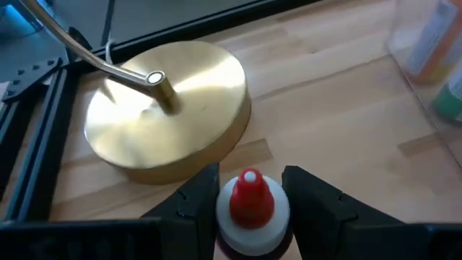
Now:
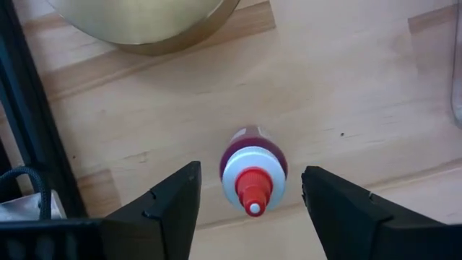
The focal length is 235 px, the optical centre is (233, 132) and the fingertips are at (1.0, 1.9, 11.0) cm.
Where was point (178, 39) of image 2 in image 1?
[179, 165]
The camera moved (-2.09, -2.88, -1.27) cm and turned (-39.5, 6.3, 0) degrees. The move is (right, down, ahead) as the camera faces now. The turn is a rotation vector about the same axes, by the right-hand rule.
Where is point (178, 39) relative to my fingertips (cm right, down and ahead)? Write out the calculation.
Match in image 1: (179, 165)
Lens distortion: small
With the camera's turn undone = (179, 165) rotated by (39.5, -6.3, 0) degrees = (138, -14)
Shift in y = -14 - 39 = -53 px
Pixels from centre = -14 - 132 = -146 px
Depth = (focal length * move down - pixels from centre * move ahead) / shift = (235 * (-2.88) - (-146) * (-1.27)) / (-53) = (-676.8 - 185.42) / (-53) = -862.22 / (-53) = 16.3 cm
Right of the camera = (x - centre x) * depth / focal length = (178 - 233) * 16.3 / 235 = -3.8 cm
Down from the camera = (y - centre y) * depth / focal length = (39 - 132) * 16.3 / 235 = -6.5 cm
From the fingertips = (right, down, depth) - fingertips = (-3.8, -6.5, 16.3) - (1.0, 1.9, 11.0) = (-4.8, -8.4, 5.3) cm
Between the fingers? no
